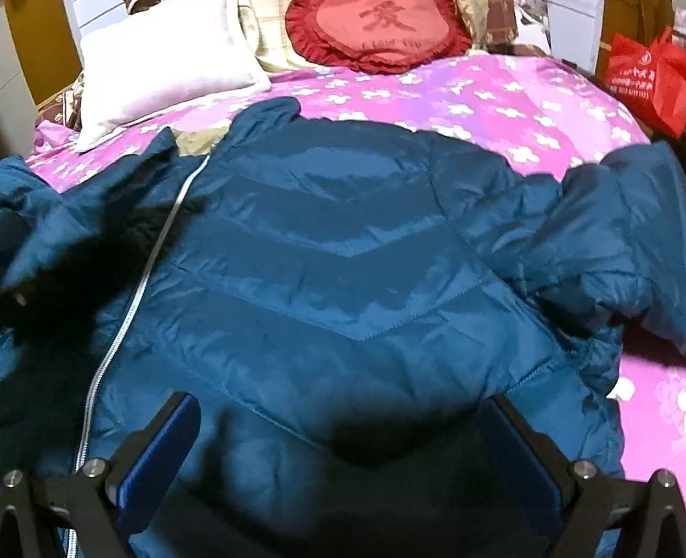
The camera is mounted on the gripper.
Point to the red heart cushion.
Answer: [374, 22]
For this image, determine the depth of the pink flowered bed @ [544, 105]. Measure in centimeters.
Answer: 43.6 cm
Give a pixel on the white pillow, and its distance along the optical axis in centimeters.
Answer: [160, 71], 50.2 cm
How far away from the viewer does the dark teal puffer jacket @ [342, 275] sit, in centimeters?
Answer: 18.3 cm
